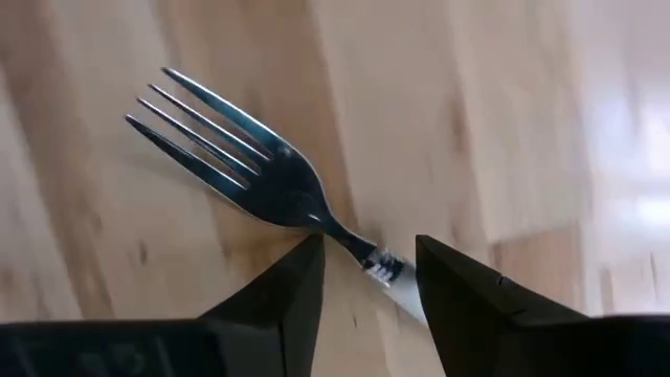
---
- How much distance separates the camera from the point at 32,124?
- 9.1 cm
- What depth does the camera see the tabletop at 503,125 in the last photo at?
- 11.3 cm
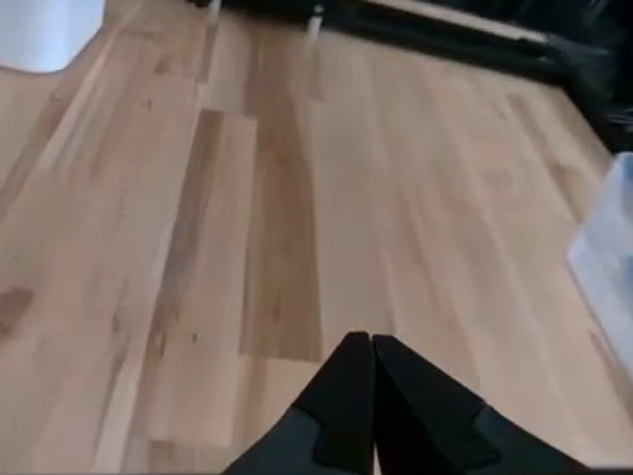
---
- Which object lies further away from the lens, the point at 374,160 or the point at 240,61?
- the point at 240,61
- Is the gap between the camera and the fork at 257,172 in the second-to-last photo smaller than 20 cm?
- yep
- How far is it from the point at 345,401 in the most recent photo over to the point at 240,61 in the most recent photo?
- 48.7 cm
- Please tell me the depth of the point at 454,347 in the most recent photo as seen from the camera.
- 32.0 cm
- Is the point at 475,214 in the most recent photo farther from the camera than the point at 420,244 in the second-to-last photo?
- yep
